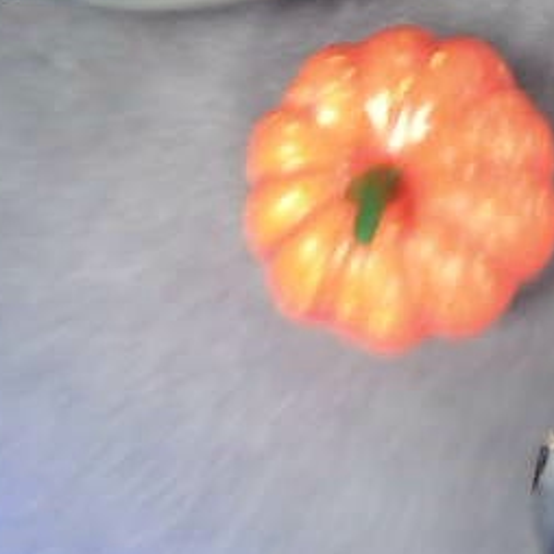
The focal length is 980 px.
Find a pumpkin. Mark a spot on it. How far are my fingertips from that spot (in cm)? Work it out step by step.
Where the fingertips would meet: pixel (193, 472), depth ~ 13.4 cm
Pumpkin: pixel (402, 210), depth ~ 24.0 cm
Ahead = object depth - fingertip depth = 24.0 - 13.4 = 10.6 cm
Right of the fingertips ~ 5.1 cm
Down from the fingertips ~ -4.4 cm
Distance = sqrt(ahead**2 + right**2 + down**2) = sqrt(10.6**2 + 5.1**2 + (-4.4)**2) = 12.6 cm
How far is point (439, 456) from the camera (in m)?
0.28
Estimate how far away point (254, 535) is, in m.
0.29
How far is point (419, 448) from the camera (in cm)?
28.1
